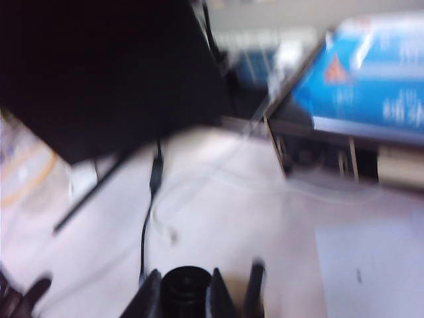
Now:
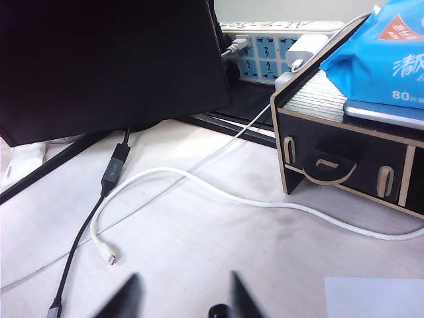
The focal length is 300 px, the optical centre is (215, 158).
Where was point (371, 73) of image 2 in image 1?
[322, 103]
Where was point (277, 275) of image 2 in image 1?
[284, 232]
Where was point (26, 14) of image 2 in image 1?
[79, 75]
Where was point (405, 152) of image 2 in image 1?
[349, 148]
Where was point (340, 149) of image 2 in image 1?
[313, 147]
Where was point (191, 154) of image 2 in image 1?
[211, 155]
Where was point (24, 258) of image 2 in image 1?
[107, 247]
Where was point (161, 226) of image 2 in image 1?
[200, 212]
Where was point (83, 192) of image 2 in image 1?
[136, 195]
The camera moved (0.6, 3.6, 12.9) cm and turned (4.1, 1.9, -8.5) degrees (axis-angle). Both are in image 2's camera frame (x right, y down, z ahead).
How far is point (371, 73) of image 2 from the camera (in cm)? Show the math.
Same point in image 1: (322, 103)
Lens distortion: small
With the camera's turn undone = (322, 103) rotated by (-4.1, -1.9, 8.5) degrees = (315, 141)
Disparity in y = 141 - 73 = 68 px
Pixels from centre = 141 - 158 = -17 px
Depth = (focal length * move down - pixels from centre * move ahead) / disparity = (300 * 3.6 - (-17) * 12.9) / 68 = (1080 - (-219.3)) / 68 = 1299.3 / 68 = 19.1 cm
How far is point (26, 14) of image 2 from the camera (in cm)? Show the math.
Same point in image 1: (79, 75)
Lens distortion: small
With the camera's turn undone = (79, 75) rotated by (-4.1, -1.9, 8.5) degrees = (82, 77)
Disparity in y = 77 - 14 = 63 px
Pixels from centre = 77 - 158 = -81 px
Depth = (focal length * move down - pixels from centre * move ahead) / disparity = (300 * 3.6 - (-81) * 12.9) / 63 = (1080 - (-1044.9)) / 63 = 2124.9 / 63 = 33.7 cm
